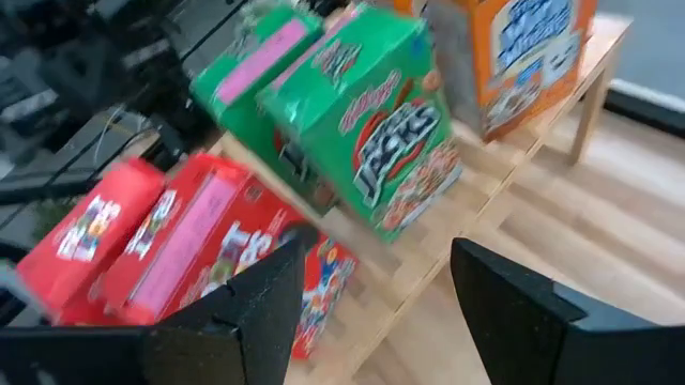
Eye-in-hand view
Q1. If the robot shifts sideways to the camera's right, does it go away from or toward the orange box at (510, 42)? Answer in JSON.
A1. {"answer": "toward"}

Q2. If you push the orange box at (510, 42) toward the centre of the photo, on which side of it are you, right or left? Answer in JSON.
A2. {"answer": "right"}

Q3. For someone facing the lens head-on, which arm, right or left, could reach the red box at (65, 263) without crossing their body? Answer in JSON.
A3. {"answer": "right"}

